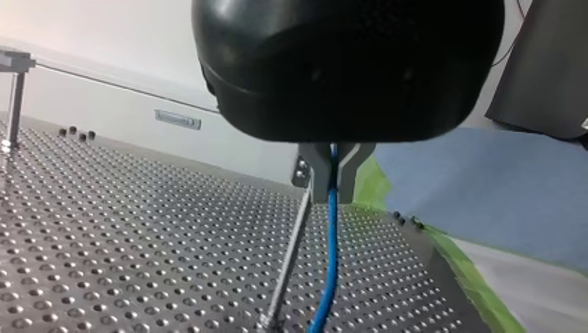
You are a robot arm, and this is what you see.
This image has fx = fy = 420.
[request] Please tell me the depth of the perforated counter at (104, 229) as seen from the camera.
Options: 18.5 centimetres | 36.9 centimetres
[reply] 36.9 centimetres
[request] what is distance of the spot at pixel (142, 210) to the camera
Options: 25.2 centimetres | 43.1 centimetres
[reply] 43.1 centimetres
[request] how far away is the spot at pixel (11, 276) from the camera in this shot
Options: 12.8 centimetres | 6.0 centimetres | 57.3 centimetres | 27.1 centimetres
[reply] 27.1 centimetres
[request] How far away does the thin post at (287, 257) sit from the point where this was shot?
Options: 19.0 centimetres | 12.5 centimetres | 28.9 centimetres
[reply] 28.9 centimetres
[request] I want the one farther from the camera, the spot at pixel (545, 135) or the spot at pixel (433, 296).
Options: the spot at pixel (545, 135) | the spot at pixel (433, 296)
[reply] the spot at pixel (545, 135)
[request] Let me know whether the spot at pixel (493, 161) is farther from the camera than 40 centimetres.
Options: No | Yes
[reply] Yes
